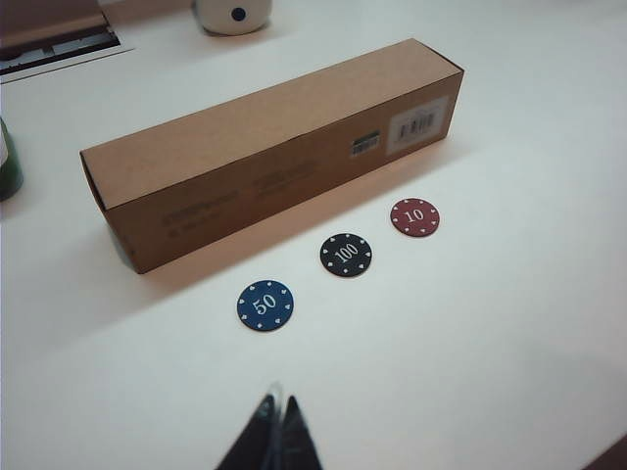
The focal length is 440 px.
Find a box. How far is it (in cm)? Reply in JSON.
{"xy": [265, 147], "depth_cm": 30.2}
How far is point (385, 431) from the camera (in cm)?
25.5
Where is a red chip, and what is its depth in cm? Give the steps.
Position in the image: (413, 216)
Endpoints: (390, 217), (439, 217)
Apparent size = 439 - 390 = 49 px
Real size ≈ 3.9 cm
Depth = focal length · real size / apparent size = 440 · 3.9 / 49 = 35.0 cm
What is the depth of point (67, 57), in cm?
48.6
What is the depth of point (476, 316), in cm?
29.9
